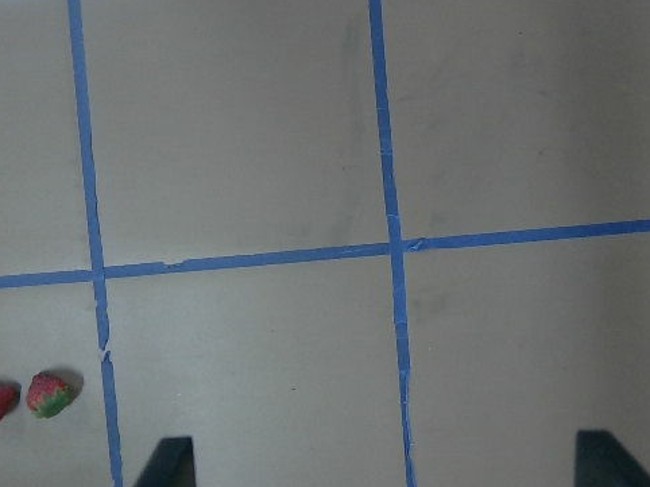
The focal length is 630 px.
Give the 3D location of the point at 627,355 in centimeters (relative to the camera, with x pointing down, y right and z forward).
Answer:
(9.2, 24.8, 51.2)

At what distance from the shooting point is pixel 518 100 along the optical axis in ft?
1.64

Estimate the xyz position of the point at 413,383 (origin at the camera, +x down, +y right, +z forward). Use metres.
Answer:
(0.115, 0.073, 0.517)

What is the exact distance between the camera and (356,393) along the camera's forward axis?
0.52m

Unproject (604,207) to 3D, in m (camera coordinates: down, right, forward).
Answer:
(-0.030, 0.227, 0.504)

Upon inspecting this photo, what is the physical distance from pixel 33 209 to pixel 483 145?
14.59 inches

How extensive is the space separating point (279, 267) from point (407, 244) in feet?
0.35

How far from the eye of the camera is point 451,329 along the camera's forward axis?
514 millimetres

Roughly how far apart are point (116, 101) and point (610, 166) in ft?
1.32

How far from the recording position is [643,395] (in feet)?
1.69

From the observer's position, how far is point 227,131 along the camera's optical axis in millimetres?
507

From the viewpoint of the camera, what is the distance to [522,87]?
49.9 cm

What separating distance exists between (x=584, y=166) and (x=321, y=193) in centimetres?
21.4

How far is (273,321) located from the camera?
51.6 centimetres

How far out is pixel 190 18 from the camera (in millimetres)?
501

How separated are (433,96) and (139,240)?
266 mm

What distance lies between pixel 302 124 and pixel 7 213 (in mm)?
252

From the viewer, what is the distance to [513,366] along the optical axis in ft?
1.69
